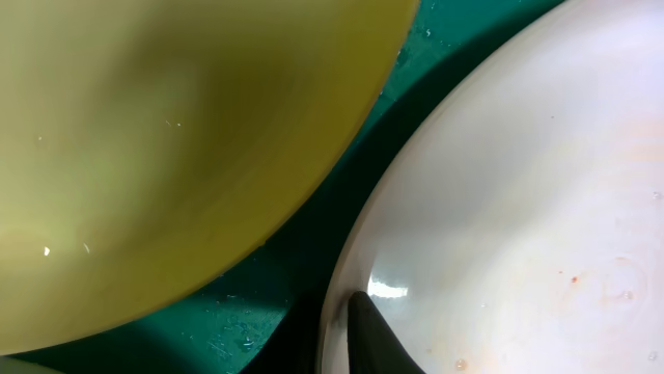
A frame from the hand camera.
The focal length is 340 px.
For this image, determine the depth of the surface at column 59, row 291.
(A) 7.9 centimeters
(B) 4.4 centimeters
(A) 7.9 centimeters
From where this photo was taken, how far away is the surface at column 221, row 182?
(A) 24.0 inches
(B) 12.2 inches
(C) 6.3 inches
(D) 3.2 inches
(D) 3.2 inches
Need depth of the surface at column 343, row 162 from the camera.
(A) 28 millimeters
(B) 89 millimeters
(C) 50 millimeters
(B) 89 millimeters
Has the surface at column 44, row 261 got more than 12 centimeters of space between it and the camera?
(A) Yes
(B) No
(B) No
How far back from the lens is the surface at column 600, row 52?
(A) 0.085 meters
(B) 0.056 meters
(A) 0.085 meters
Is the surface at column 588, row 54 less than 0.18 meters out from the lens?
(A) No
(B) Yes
(B) Yes
